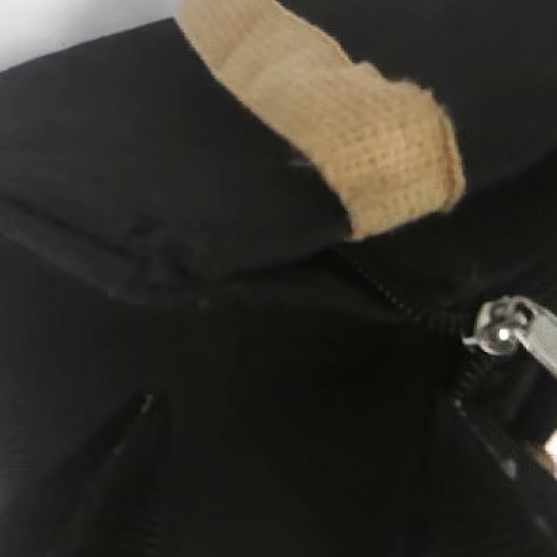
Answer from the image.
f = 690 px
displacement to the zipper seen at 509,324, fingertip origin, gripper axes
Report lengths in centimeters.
right: 3.6, up: 2.0 and forward: 0.9
